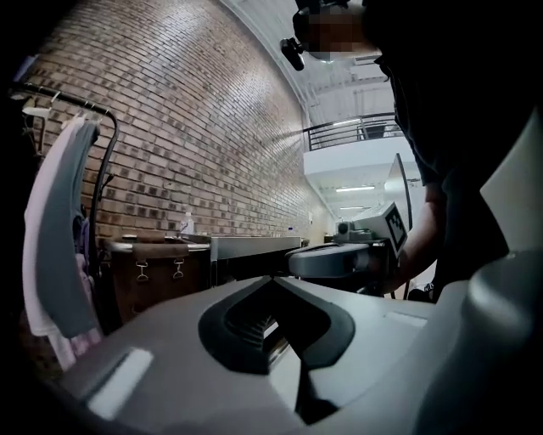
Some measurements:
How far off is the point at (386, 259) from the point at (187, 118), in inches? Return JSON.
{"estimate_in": 47.5}

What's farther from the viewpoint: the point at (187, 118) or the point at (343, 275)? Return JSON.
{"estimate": "point at (187, 118)"}

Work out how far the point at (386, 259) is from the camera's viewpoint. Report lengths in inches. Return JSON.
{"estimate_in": 5.2}

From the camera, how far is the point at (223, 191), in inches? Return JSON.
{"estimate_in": 39.4}

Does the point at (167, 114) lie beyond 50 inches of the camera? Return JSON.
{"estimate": false}

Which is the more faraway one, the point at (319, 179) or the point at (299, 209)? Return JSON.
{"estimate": "point at (319, 179)"}

